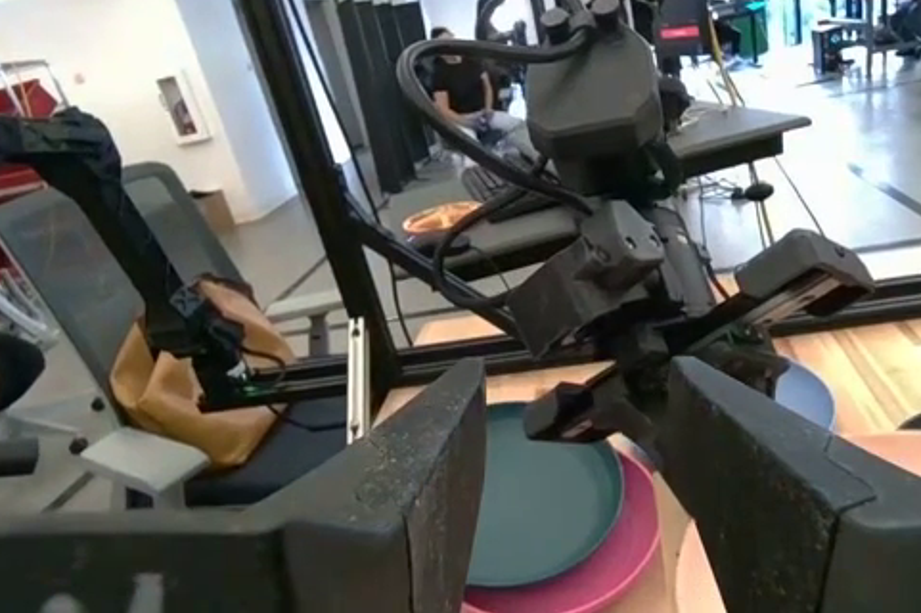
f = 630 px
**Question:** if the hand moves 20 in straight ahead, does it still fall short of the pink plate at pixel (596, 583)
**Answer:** No

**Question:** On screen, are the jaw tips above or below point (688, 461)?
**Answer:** Above

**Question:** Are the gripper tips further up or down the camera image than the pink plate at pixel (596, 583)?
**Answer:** Up

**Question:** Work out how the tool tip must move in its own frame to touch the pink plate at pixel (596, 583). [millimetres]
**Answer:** 43 to the right, 322 down and 257 forward

